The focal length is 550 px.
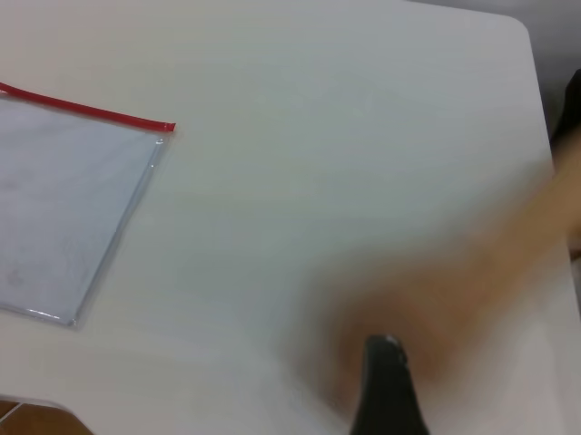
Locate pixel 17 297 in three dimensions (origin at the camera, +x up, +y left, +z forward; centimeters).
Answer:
(-6.5, 23.1, 48.1)

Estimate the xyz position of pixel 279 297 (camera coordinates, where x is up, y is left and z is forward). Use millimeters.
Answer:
(-69, 6, 502)

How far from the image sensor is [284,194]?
562 mm

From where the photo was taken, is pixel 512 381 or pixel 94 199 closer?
pixel 512 381

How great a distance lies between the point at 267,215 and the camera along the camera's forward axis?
1.794 ft

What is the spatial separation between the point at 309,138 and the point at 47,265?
0.29 m

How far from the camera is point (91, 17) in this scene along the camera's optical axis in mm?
671

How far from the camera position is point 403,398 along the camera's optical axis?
0.318 feet

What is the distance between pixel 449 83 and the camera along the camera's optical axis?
0.67 meters

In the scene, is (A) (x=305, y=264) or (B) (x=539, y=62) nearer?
(A) (x=305, y=264)

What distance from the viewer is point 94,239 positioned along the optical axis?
51.6 centimetres

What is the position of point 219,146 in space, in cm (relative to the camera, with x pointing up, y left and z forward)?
(8.1, 7.0, 58.6)

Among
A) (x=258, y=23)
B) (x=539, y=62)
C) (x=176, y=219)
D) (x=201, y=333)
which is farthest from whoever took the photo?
(x=539, y=62)

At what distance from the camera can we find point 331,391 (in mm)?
461

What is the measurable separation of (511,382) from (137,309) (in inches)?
12.96

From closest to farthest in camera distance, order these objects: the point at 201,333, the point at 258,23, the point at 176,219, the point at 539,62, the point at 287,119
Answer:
1. the point at 201,333
2. the point at 176,219
3. the point at 287,119
4. the point at 258,23
5. the point at 539,62

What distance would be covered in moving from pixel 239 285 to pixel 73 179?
0.651ft

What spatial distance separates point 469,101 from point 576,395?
1.118 feet

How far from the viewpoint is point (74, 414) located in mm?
436

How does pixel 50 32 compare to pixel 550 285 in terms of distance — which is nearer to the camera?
pixel 550 285

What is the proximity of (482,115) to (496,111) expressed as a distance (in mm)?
19

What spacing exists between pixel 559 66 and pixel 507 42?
18.9 cm

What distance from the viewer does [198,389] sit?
17.87 inches
